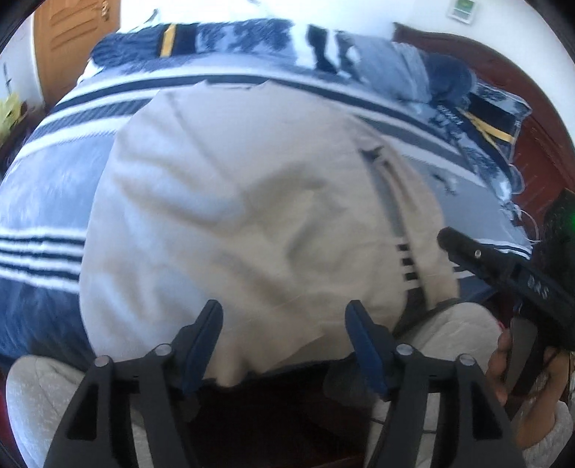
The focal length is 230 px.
### Is the spot at pixel (399, 247) or the spot at pixel (315, 266) the nearer one?
The spot at pixel (315, 266)

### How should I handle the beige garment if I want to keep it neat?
Lift it gently and smooth out wrinkles

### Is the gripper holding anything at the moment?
No, it looks empty

### Does the beige garment @ (232, 217) sit beyond the 4 inches mark from the camera? Return a boolean.
True

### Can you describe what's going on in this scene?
A beige garment is spread out on a surface covered with blue and white striped fabric. Black gripper fingers reach in from the bottom and right edges, and a person's hand is visible at the right. Some blue patterned fabric lies farther back.

### The spot at pixel (298, 221) closer than the spot at pixel (396, 136)? Return a boolean.
True

